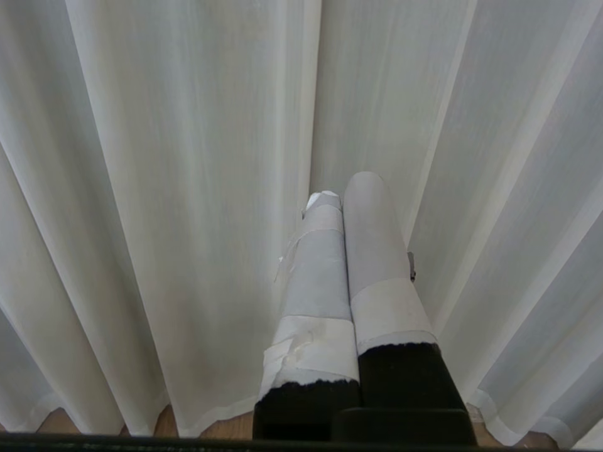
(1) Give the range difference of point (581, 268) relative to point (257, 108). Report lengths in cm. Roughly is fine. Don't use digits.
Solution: fifteen centimetres
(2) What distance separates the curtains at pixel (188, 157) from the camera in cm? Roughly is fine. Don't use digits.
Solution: fifty-seven centimetres
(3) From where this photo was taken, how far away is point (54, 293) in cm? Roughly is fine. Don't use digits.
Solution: seventy centimetres
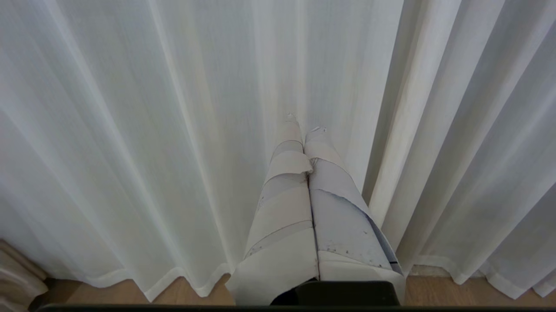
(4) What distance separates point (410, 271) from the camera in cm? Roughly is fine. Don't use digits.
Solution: one hundred three centimetres
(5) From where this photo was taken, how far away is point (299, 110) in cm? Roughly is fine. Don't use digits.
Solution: sixty centimetres
